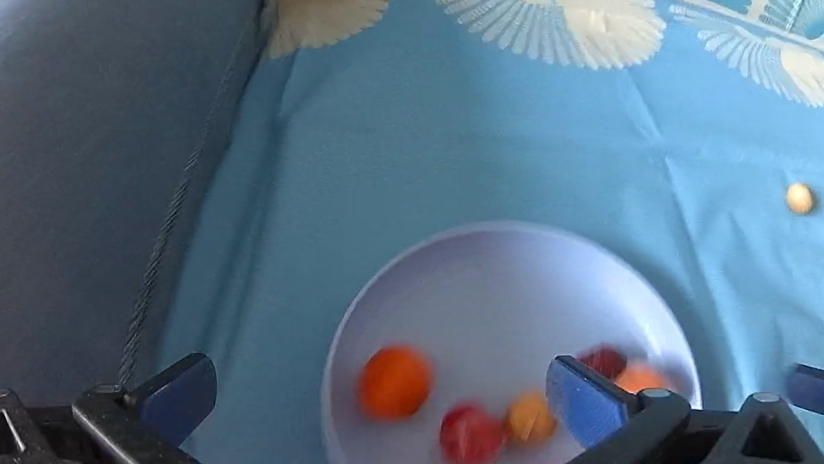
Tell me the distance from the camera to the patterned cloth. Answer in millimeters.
approx. 383mm
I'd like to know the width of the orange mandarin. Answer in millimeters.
approx. 36mm
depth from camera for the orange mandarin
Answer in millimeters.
approx. 229mm
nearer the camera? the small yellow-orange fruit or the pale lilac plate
the small yellow-orange fruit
